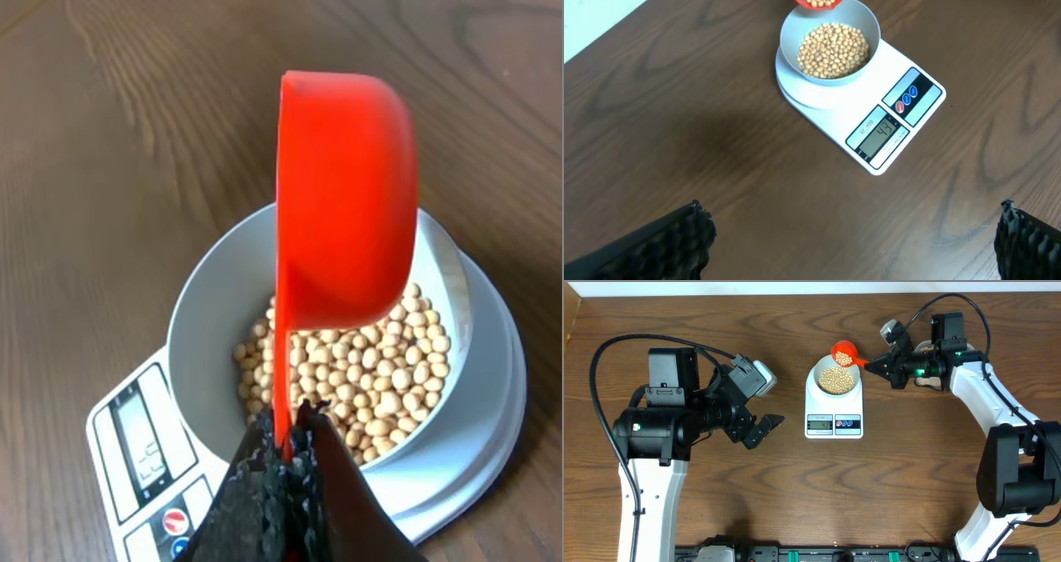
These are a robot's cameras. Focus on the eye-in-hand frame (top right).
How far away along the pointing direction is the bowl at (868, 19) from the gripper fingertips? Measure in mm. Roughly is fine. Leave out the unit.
326

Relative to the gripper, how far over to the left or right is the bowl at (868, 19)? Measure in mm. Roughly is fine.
16 right

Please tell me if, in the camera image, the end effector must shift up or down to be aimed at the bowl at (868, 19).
up

